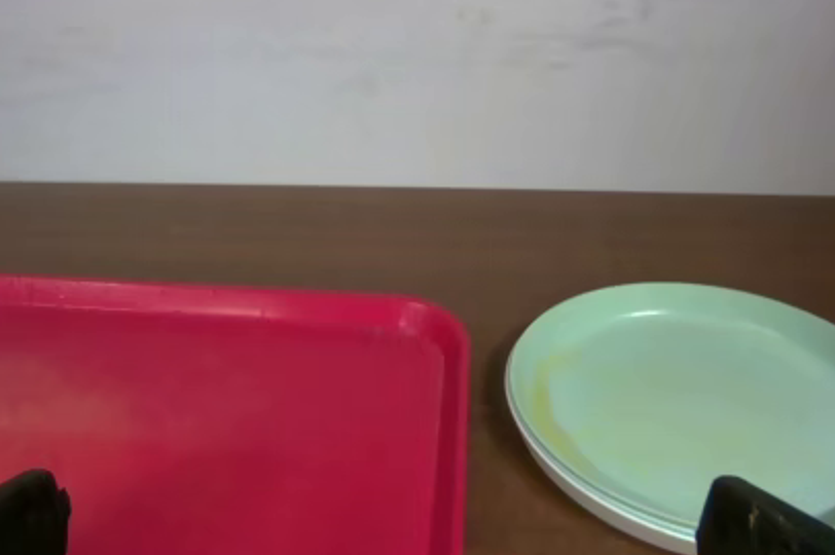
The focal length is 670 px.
Looking down the gripper's axis, the fingertips are behind the plate at (687,385) by 228 mm.
For alignment with the plate at (687,385), the direction of travel is right.
Horizontally, the tray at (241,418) is offset from the gripper to the left.
The forward offset of the tray from the gripper's fingertips along the gripper's pointing direction is 216 mm.
